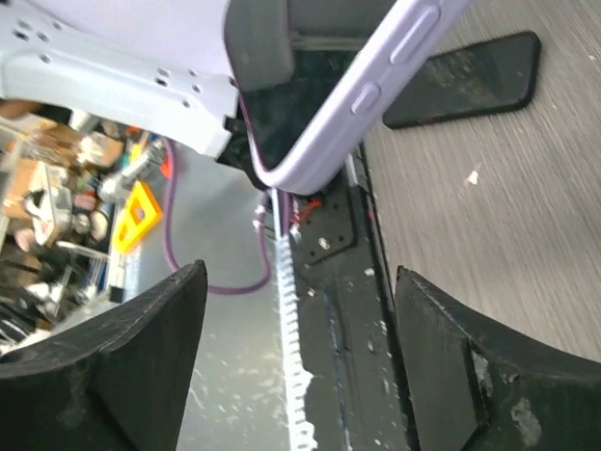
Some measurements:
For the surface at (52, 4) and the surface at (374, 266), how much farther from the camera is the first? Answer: The surface at (52, 4) is 192 mm farther back.
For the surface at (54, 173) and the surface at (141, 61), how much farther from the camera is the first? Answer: The surface at (54, 173) is 2325 mm farther back.
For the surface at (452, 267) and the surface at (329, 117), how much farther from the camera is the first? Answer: The surface at (452, 267) is 291 mm farther back.
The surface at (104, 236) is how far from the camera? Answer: It's about 2692 mm away.
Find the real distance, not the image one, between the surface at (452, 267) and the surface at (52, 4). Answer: 635 mm or so.
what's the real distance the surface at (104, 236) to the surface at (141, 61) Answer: I'd say 2540 mm.
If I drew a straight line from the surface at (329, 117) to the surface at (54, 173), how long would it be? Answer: About 3027 mm apart.
